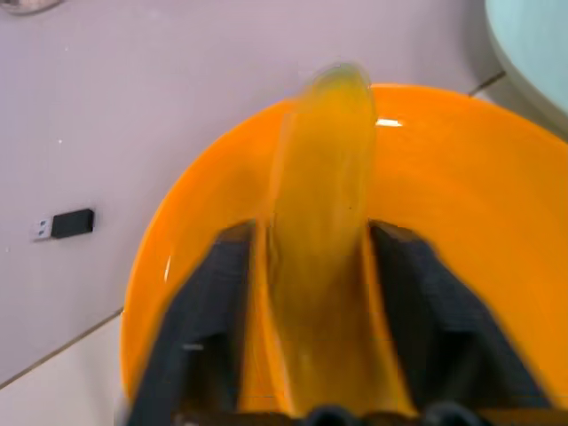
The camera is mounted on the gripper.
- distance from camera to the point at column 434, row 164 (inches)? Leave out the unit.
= 6.4
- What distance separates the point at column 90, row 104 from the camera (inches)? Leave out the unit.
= 9.1
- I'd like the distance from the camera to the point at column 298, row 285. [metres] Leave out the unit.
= 0.095
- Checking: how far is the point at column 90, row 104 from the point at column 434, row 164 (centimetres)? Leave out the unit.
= 21.6
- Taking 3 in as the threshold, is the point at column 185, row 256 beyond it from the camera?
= Yes
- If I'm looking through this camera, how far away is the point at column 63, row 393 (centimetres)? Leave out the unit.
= 15.4
